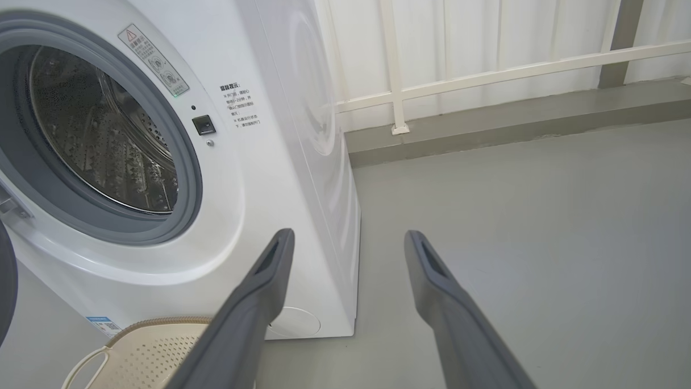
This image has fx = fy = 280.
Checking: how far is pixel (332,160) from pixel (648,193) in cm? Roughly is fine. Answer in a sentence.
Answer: The Euclidean distance from pixel (332,160) to pixel (648,193) measures 75 centimeters.
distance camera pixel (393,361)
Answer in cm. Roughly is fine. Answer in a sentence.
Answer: The camera is separated from pixel (393,361) by 48 centimeters.
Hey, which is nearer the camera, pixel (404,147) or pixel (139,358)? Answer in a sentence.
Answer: Of pixel (404,147) and pixel (139,358), the shallower in depth is pixel (139,358).
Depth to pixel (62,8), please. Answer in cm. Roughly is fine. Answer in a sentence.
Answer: The range from the camera to pixel (62,8) is 25 centimeters.
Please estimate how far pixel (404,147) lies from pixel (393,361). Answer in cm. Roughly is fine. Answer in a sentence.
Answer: A string stretched from pixel (404,147) to pixel (393,361) would measure 72 centimeters.
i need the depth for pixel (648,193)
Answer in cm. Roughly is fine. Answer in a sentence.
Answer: Measured from the camera, pixel (648,193) is 63 centimeters away.
